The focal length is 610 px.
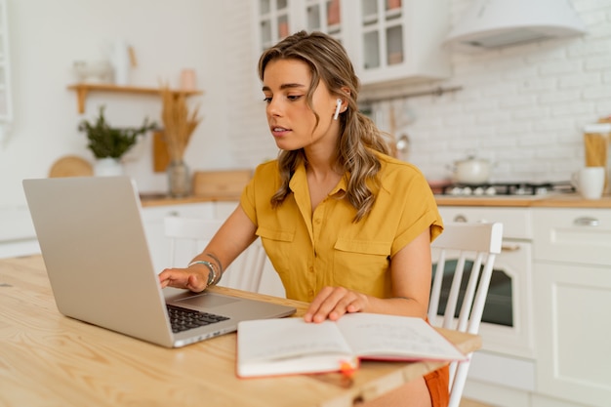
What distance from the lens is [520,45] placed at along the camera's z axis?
3.11 meters

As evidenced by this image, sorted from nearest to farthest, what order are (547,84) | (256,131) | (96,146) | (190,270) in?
(190,270)
(547,84)
(96,146)
(256,131)

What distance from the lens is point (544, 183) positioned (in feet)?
9.53

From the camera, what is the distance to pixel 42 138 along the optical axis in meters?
3.69

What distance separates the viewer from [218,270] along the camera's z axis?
1.56 m

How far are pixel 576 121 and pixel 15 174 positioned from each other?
3.07 m

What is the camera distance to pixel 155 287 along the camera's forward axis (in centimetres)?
91

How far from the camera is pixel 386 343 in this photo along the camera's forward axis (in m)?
0.85

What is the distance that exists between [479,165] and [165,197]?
2.01 m

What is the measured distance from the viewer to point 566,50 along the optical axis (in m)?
2.96

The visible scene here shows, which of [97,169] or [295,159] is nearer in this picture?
[295,159]

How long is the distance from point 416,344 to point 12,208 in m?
2.87

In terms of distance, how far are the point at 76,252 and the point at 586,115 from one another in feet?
8.48

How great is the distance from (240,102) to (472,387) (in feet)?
8.87

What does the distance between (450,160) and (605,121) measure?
0.86 metres

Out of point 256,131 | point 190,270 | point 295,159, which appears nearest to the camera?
point 190,270

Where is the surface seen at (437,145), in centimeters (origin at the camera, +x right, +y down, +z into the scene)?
(75, -33, 347)

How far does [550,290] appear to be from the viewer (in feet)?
8.16

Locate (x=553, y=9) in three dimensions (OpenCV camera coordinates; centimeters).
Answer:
(110, -86, 271)

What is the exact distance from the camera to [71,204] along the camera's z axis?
102cm

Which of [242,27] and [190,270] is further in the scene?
[242,27]

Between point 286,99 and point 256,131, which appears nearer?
point 286,99

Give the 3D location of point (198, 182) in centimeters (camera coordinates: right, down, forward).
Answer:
(-74, -15, 423)
